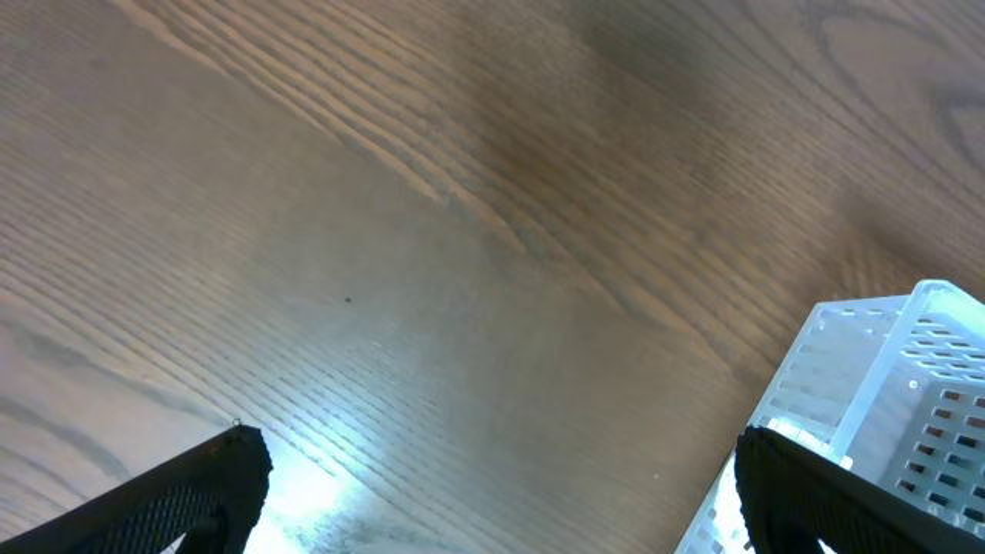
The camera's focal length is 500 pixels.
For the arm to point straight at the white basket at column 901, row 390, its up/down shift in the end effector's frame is 147 millimeters down.
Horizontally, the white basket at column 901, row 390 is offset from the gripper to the right.
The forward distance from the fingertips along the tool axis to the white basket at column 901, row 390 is 202 millimeters.
